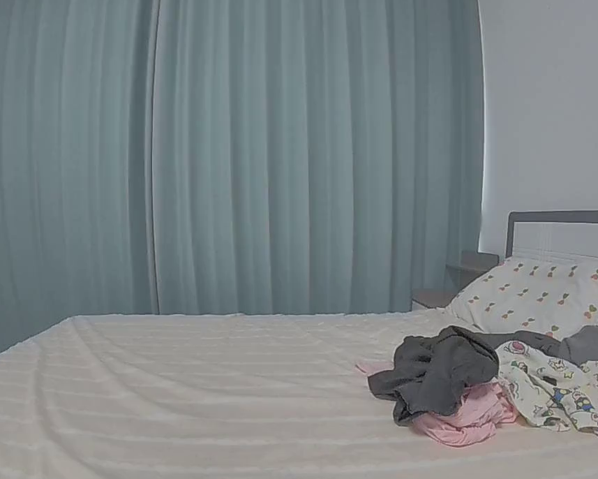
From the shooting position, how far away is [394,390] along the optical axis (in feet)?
2.03

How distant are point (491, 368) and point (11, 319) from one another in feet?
7.50

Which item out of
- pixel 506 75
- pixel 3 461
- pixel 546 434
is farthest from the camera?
pixel 506 75

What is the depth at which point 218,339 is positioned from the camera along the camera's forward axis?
111.4 cm

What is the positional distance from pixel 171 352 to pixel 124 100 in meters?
1.33

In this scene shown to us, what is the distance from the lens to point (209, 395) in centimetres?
69.7

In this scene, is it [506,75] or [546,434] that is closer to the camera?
[546,434]

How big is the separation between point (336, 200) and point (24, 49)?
6.254ft

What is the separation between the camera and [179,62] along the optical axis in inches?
67.02

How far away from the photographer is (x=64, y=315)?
1704mm

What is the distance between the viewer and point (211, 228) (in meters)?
1.73

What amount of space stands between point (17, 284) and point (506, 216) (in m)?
2.55

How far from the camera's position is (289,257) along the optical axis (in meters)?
1.76

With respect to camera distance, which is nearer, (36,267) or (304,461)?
(304,461)

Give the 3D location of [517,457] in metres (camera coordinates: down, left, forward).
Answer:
(0.330, -0.354, 0.447)

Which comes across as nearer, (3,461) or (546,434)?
(3,461)

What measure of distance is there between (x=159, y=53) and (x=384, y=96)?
1.12 m

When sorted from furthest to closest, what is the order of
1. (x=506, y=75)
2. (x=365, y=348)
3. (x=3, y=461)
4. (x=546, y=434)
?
(x=506, y=75) > (x=365, y=348) > (x=546, y=434) > (x=3, y=461)

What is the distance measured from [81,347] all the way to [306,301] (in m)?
1.06

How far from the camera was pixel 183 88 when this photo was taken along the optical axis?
1.71 m

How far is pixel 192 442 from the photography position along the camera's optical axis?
521 mm

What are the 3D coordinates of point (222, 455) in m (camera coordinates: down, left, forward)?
(0.328, 0.121, 0.485)

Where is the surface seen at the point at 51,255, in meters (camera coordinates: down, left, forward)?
(0.029, 1.294, 1.689)
